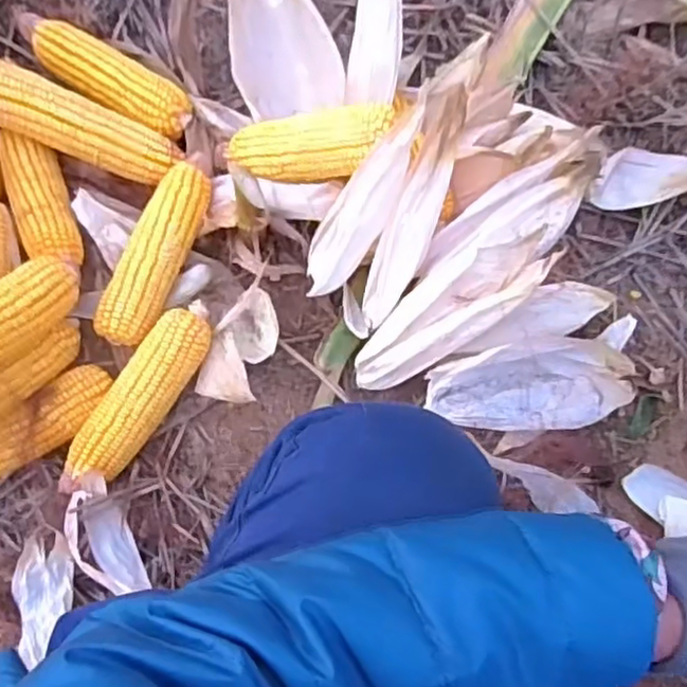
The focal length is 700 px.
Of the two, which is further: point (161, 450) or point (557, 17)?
point (557, 17)

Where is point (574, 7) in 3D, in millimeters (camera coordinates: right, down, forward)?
(243, -335, 847)

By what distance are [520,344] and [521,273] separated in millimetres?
67

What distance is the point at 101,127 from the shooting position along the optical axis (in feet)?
2.52

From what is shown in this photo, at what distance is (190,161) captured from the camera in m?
0.78

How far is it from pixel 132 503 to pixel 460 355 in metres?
0.37

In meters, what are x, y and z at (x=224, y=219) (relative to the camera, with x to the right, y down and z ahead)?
(-0.127, -0.119, 0.795)

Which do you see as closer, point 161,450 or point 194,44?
point 161,450

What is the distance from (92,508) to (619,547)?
20.89 inches

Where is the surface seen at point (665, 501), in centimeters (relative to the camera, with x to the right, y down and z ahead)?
(34.5, 17.3, 73.2)

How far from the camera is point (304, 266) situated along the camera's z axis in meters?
0.80

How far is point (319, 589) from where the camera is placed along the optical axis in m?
0.25

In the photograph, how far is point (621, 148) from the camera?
0.84 m

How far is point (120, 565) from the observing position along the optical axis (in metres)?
0.65

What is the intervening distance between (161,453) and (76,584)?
15.6 centimetres

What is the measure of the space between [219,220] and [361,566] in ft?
1.91

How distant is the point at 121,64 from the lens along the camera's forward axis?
0.81 meters

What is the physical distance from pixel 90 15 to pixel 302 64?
23.4 centimetres

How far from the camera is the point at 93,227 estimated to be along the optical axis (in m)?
0.76

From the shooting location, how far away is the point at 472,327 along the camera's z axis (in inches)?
27.68
